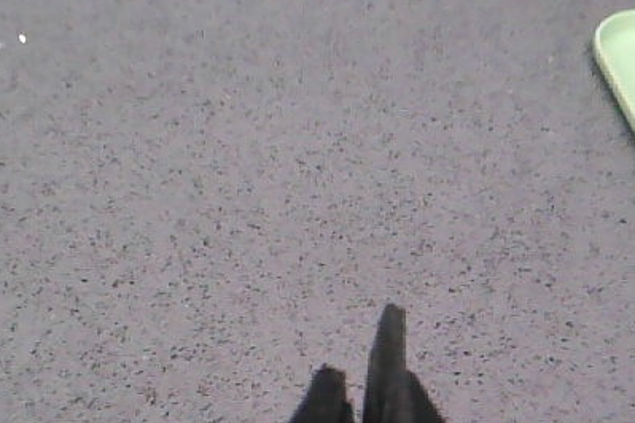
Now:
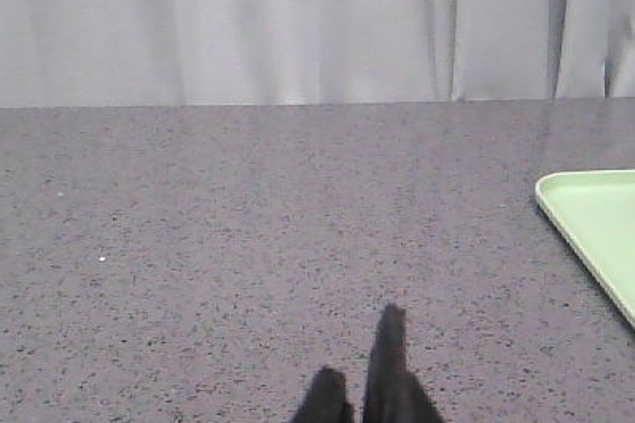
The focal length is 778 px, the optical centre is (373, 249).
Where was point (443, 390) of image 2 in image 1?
[467, 354]
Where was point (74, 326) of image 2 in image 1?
[24, 257]
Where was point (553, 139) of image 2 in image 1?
out of view
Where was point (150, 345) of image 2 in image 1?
[116, 287]
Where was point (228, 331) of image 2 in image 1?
[209, 265]
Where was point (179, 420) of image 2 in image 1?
[151, 401]
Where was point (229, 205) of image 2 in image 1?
[211, 62]
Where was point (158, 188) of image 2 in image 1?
[122, 34]
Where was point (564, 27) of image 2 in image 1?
out of view
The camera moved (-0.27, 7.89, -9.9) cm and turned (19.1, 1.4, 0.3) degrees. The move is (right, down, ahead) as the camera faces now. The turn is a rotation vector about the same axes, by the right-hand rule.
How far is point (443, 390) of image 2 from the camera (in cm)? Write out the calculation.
Same point in image 1: (467, 354)
Lens distortion: small
Corrected for the turn = (467, 354) rotated by (-19.1, -1.4, -0.3) degrees = (458, 640)
Parallax in y = 640 - 390 = 250 px
Pixels from centre = 640 - 249 = 391 px
Depth = (focal length * move down - pixels from centre * move ahead) / parallax = (778 * 7.89 - 391 * (-9.9)) / 250 = (6138.42 - (-3870.9)) / 250 = 10009.32 / 250 = 40.0 cm
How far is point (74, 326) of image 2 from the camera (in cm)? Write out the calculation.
Same point in image 1: (24, 257)
Lens distortion: small
Corrected for the turn = (24, 257) rotated by (-19.1, -1.4, -0.3) degrees = (-21, 531)
Parallax in y = 531 - 326 = 205 px
Pixels from centre = 531 - 249 = 282 px
Depth = (focal length * move down - pixels from centre * move ahead) / parallax = (778 * 7.89 - 282 * (-9.9)) / 205 = (6138.42 - (-2791.8)) / 205 = 8930.22 / 205 = 43.6 cm
